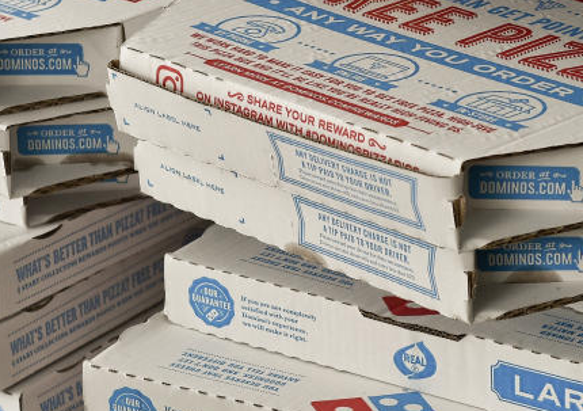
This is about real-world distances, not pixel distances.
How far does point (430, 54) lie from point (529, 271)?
0.20 metres

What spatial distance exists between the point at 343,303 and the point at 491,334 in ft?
0.44

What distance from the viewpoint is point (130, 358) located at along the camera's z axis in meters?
1.53

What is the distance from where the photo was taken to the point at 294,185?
1.34m

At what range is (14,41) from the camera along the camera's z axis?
4.85 feet

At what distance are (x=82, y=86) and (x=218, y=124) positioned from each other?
220 millimetres

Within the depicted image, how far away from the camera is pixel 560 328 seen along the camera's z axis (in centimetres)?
137

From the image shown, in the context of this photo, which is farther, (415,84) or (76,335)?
(76,335)

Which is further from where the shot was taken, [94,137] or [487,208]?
[94,137]

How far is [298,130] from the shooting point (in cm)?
130

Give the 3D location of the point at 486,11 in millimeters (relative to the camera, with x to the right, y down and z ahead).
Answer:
(166, -165, 1457)

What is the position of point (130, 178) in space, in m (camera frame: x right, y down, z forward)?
(-0.15, -0.03, 1.63)

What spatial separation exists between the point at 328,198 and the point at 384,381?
0.20 meters

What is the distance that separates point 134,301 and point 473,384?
1.50ft

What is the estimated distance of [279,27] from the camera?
56.5 inches

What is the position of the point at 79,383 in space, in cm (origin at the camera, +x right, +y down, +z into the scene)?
(-21, 17, 166)

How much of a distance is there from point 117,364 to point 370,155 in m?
0.39

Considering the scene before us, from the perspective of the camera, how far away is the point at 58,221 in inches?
62.8

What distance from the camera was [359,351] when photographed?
1.44m

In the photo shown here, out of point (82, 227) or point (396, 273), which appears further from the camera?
point (82, 227)

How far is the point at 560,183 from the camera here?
1.22 meters
